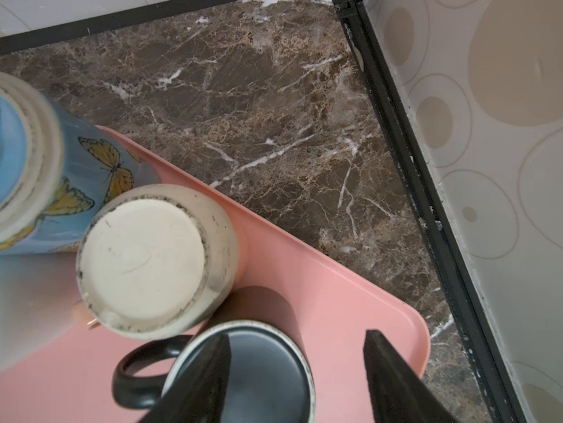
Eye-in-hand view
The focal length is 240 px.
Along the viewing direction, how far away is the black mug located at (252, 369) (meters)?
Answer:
The camera is 0.127 meters from the black mug located at (252, 369).
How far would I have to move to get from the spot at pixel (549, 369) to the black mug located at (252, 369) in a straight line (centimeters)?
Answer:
The distance is about 31.8 centimeters.
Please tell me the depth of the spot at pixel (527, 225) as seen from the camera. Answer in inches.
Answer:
Approximately 8.2 inches.
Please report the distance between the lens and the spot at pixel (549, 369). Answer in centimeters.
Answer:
Approximately 22.6 centimeters.
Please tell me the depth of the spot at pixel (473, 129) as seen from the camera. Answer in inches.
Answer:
Depth: 9.0 inches.
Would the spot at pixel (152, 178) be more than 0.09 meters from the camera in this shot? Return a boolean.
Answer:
True
